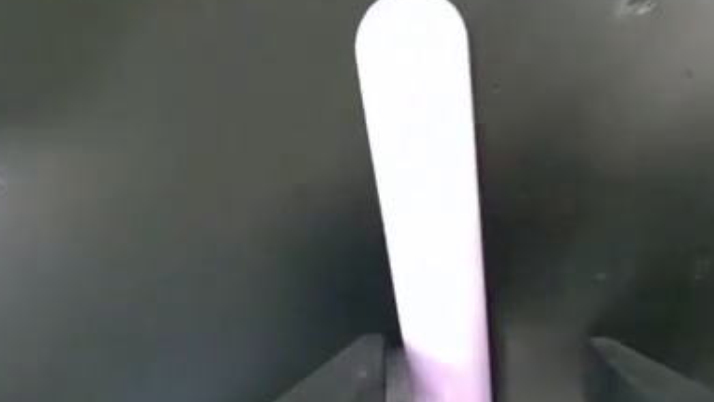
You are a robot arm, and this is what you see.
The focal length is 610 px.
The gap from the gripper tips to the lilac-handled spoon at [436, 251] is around 2.6 cm.
